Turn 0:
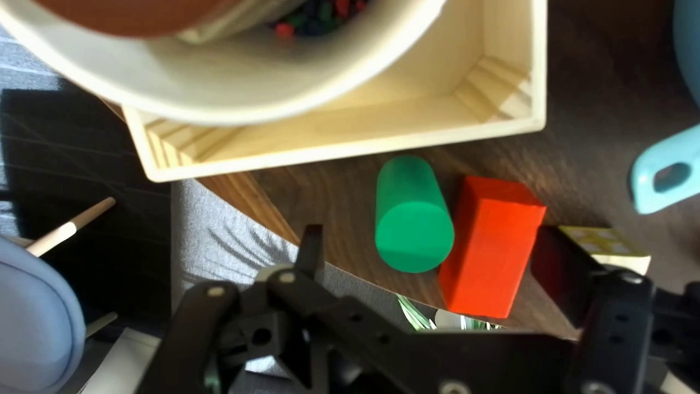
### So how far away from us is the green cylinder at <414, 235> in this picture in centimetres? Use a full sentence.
Looking through the camera, the green cylinder at <414, 235> is about 14.2 cm away.

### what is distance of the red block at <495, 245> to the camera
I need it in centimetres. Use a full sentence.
Seen from the camera, the red block at <495, 245> lies at a depth of 17.3 cm.

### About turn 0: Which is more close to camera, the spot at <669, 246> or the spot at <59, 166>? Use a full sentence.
Comparing how far the spot at <669, 246> and the spot at <59, 166> are from the camera, the nearer is the spot at <669, 246>.

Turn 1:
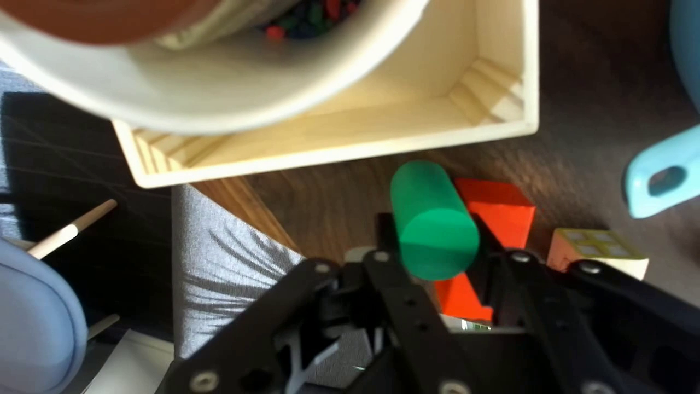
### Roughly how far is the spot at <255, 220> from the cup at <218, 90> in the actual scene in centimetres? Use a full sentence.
The segment joining the spot at <255, 220> and the cup at <218, 90> has a length of 13.2 cm.

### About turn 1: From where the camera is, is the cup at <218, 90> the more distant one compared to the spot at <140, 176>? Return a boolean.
False

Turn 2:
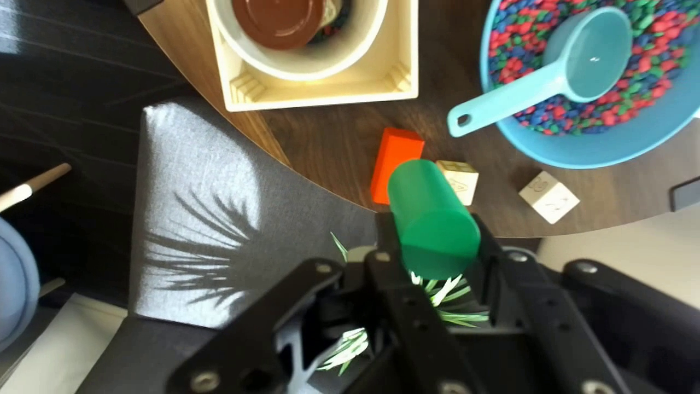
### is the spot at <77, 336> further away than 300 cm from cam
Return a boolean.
False

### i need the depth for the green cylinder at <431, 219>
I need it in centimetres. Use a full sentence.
The estimated depth of the green cylinder at <431, 219> from the camera is 13.6 cm.

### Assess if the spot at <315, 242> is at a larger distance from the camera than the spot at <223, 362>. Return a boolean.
True

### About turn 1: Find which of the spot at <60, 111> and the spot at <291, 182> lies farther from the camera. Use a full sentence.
Comparing how far the spot at <60, 111> and the spot at <291, 182> are from the camera, the farther is the spot at <60, 111>.

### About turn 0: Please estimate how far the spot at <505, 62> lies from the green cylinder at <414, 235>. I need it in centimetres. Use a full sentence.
As the crow flies, the spot at <505, 62> to the green cylinder at <414, 235> is 6.8 cm.

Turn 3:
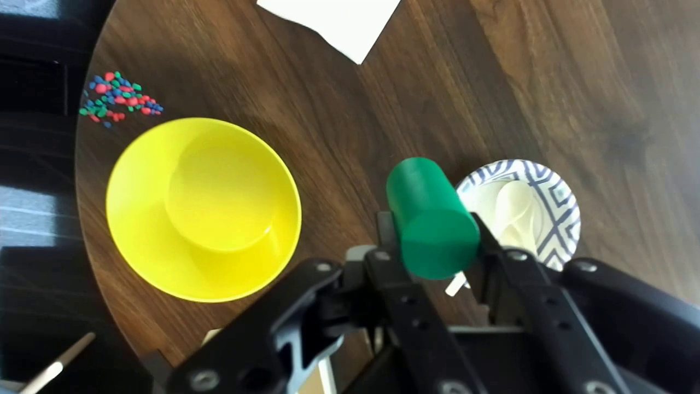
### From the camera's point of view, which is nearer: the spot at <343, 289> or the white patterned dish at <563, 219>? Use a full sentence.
Of the white patterned dish at <563, 219> and the spot at <343, 289>, the one nearer the lens is the spot at <343, 289>.

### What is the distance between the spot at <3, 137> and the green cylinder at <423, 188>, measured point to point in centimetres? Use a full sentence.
The actual distance between the spot at <3, 137> and the green cylinder at <423, 188> is close to 171.0 cm.

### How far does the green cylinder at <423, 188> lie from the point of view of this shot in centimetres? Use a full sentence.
From the viewpoint of this photo, the green cylinder at <423, 188> is 15.4 cm away.

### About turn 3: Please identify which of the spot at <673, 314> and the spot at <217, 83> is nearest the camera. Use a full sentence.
Weighing the spot at <673, 314> against the spot at <217, 83> for camera distance, the nearer is the spot at <673, 314>.

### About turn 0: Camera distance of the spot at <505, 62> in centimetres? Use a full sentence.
The spot at <505, 62> is at a depth of 14.1 cm.

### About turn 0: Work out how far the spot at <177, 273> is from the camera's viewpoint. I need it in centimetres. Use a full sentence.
The range from the camera to the spot at <177, 273> is 102.8 cm.

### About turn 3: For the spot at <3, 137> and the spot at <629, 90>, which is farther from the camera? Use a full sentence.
Between the spot at <629, 90> and the spot at <3, 137>, the one that lies farther from the camera is the spot at <3, 137>.

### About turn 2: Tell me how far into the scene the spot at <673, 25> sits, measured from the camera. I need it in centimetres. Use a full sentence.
From the lens, the spot at <673, 25> is about 28.0 cm away.

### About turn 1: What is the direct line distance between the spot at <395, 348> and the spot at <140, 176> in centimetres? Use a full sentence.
The spot at <395, 348> and the spot at <140, 176> are 10.2 cm apart.

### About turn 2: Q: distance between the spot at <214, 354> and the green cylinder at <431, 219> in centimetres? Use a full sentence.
The straight-line distance between the spot at <214, 354> and the green cylinder at <431, 219> is 8.0 cm.

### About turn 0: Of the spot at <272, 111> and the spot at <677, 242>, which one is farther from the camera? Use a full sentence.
Given the spot at <677, 242> and the spot at <272, 111>, the farther one from the lens is the spot at <677, 242>.

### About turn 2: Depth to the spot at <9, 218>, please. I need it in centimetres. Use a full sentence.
The spot at <9, 218> appears at a camera distance of 150.5 cm.

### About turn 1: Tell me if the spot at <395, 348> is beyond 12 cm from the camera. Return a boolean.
False

